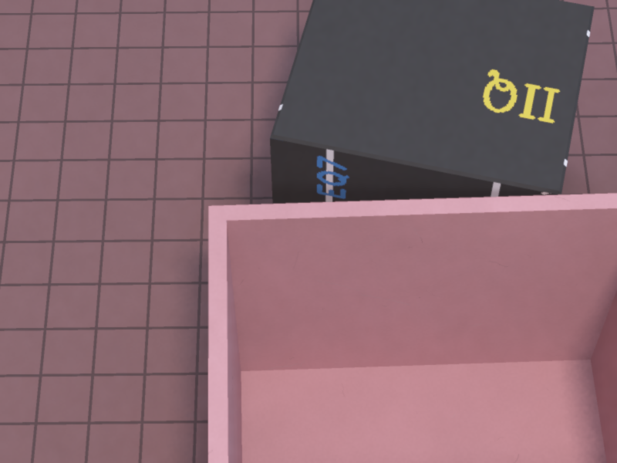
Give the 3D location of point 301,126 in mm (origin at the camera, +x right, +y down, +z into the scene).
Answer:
(-2, -28, 381)

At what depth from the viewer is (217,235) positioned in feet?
1.160

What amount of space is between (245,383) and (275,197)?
0.061 meters

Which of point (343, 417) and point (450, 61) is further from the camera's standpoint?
point (343, 417)

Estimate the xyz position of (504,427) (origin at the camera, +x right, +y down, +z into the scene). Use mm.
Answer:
(58, 58, 420)

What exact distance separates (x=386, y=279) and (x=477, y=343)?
0.050 m

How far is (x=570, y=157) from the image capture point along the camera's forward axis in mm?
474

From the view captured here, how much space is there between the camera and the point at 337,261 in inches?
14.77

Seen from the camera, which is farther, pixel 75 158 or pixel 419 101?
pixel 75 158

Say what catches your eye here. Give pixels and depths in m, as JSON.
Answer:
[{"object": "box", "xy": [429, 100], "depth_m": 0.385}]

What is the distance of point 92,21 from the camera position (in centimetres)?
50.5

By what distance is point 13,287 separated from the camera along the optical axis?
44.8cm

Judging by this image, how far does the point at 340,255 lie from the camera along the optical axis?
1.223 feet

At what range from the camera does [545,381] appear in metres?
0.428

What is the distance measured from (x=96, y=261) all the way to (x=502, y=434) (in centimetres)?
14.0

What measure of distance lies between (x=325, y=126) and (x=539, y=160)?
0.190 ft

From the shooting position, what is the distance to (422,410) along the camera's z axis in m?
0.423

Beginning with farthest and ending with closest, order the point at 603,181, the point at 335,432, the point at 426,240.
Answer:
the point at 603,181 > the point at 335,432 > the point at 426,240
